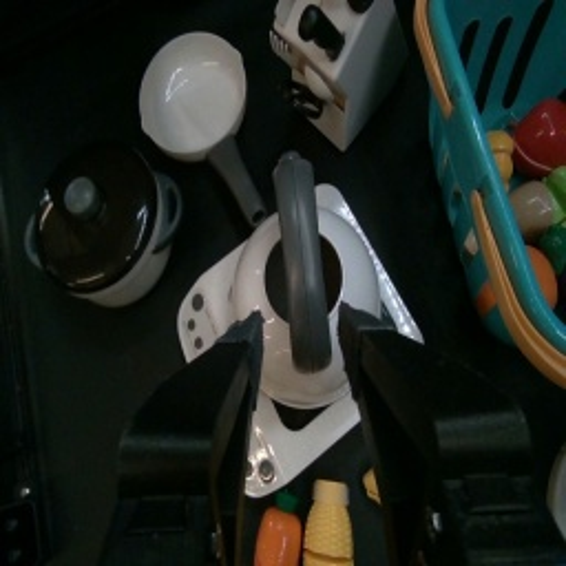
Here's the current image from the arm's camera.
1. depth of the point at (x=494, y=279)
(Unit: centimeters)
Roughly 21.0 cm.
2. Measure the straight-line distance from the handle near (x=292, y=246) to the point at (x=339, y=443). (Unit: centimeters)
I get 16.6 cm.
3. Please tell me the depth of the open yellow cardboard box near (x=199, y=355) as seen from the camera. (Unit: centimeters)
I can't answer that: there isn't an open yellow cardboard box in the photo.
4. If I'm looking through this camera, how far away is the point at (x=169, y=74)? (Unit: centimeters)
Its depth is about 40.4 cm.
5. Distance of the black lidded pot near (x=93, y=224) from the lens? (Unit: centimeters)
Roughly 29.9 cm from the viewpoint.
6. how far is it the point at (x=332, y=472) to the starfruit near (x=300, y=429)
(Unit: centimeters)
The camera can't see the starfruit from here.
